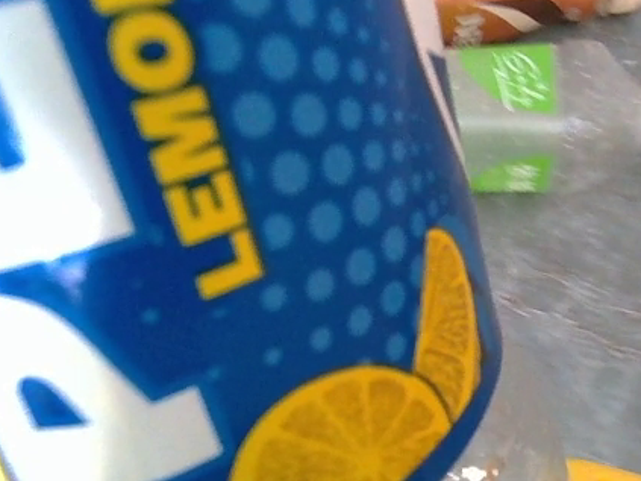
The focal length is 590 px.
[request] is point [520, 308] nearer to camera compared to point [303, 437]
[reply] No.
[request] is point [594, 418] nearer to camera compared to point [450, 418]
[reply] No.
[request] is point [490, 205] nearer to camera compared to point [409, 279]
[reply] No.
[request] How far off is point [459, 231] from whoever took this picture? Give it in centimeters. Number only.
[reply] 7.2
